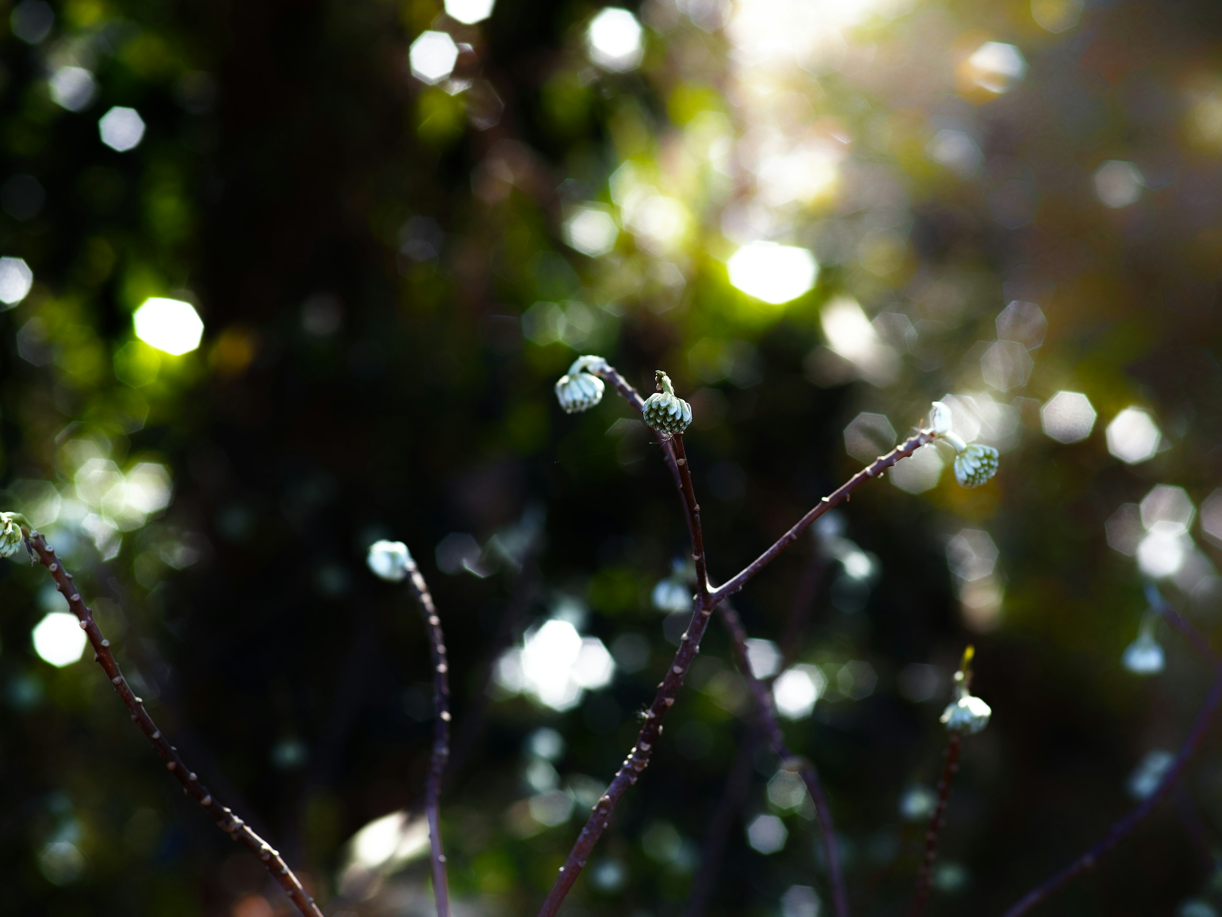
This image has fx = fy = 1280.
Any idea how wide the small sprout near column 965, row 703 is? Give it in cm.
1.9 cm wide.
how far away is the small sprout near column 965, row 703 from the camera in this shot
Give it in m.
Looks like 0.605 m.
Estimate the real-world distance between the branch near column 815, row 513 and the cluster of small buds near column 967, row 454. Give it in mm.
I'd say 74 mm.
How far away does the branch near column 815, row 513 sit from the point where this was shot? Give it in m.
Roughly 0.542 m.
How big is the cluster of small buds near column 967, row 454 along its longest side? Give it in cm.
I'd say 4.0 cm.
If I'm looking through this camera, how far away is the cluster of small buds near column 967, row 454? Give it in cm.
It's 55.8 cm away.
